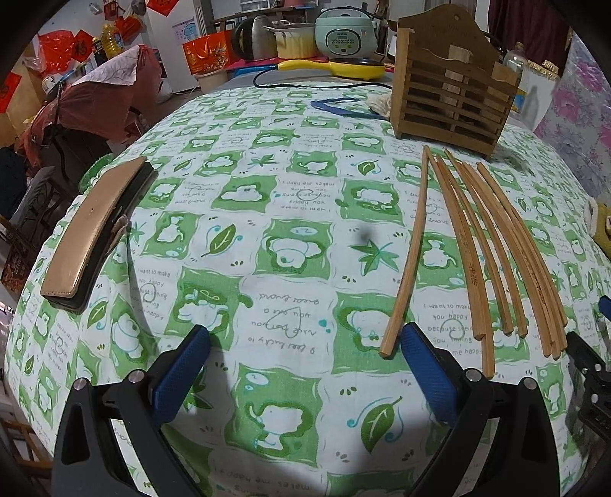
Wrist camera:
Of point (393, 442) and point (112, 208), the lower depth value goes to point (393, 442).
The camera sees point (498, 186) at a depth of 18 cm.
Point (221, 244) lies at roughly 14 cm from the camera.
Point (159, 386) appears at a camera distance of 6 cm.
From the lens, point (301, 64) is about 43 cm away.
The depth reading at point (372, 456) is 7 cm.
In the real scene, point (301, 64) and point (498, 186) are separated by 52 cm, point to point.
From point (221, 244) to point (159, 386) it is 10 cm.
